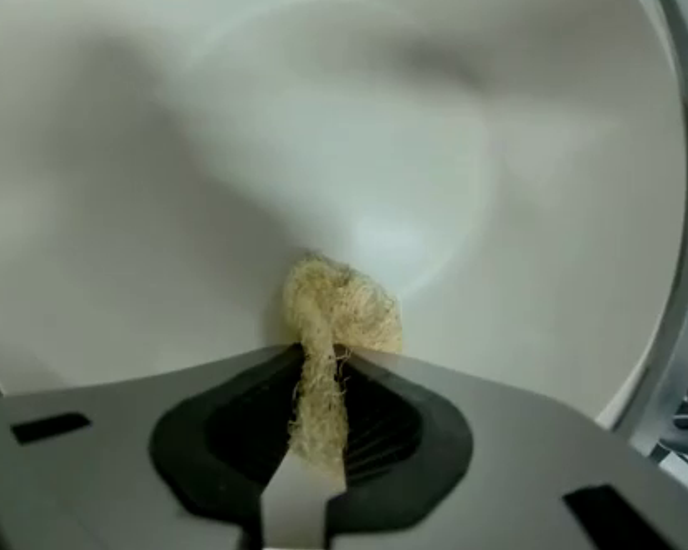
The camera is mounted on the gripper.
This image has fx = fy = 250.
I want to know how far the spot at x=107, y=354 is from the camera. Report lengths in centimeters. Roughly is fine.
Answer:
10 centimeters
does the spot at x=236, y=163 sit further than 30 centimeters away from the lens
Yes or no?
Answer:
no
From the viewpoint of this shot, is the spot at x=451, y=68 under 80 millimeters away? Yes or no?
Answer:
no
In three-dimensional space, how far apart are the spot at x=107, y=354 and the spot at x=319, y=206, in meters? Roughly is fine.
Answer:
0.14 meters
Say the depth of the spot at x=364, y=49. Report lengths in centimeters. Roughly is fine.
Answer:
10 centimeters
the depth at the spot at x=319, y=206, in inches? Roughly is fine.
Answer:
5 inches
